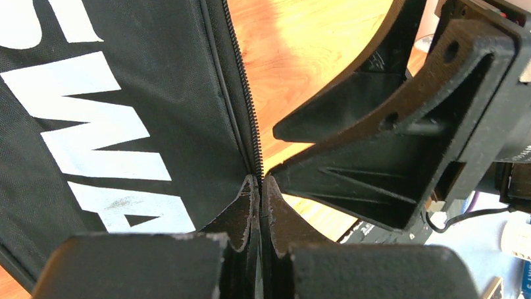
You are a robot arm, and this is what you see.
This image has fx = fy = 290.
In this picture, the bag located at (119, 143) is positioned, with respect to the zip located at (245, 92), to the left.
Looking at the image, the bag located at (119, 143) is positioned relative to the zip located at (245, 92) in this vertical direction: down.
